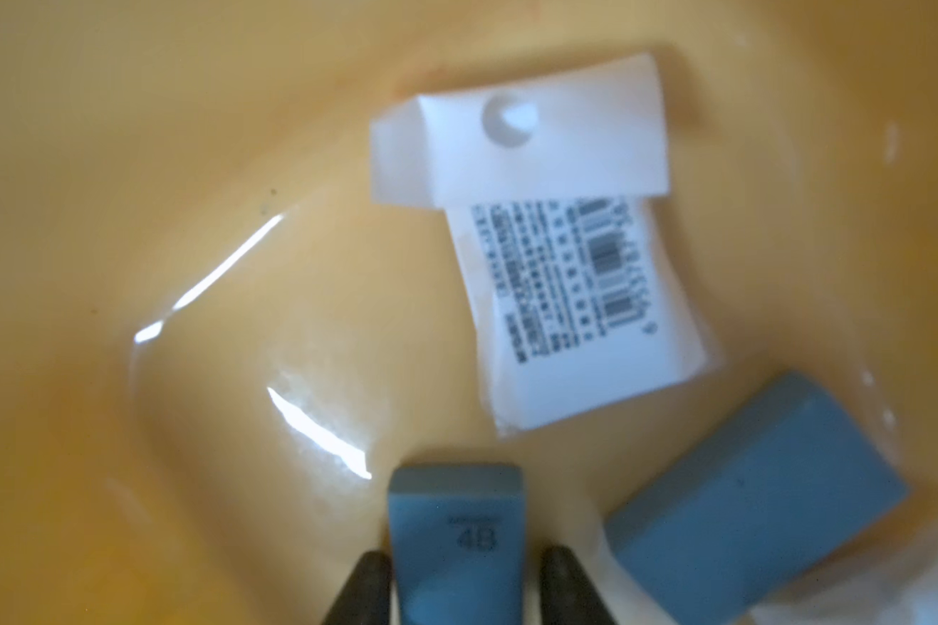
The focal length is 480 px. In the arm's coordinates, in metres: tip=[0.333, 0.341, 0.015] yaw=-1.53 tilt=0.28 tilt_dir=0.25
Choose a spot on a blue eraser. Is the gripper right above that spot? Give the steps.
Blue eraser: pixel (773, 492)
Spot straight below the gripper: (455, 582)
Gap right in the picture ≈ 0.053 m
Gap up in the picture ≈ 0.025 m
Picture right, in the arm's axes = (cos(yaw), sin(yaw)) = (cos(-1.53), sin(-1.53)) = (0.041, -0.999)
Picture up, in the arm's axes = (-sin(yaw), cos(yaw)) = (0.999, 0.041)
Move = gap right × picture right + gap up × picture up = 0.053 × (0.041, -0.999) + 0.025 × (0.999, 0.041) = (0.027, -0.052) m
Target = tip + move = (0.333, 0.341) + (0.027, -0.052) = (0.360, 0.289) m
Distance to move = √(0.027² + (-0.052)²) = 0.059 m
Lined up (within 0.02 m)? 0.059 ≥ 0.02, so no
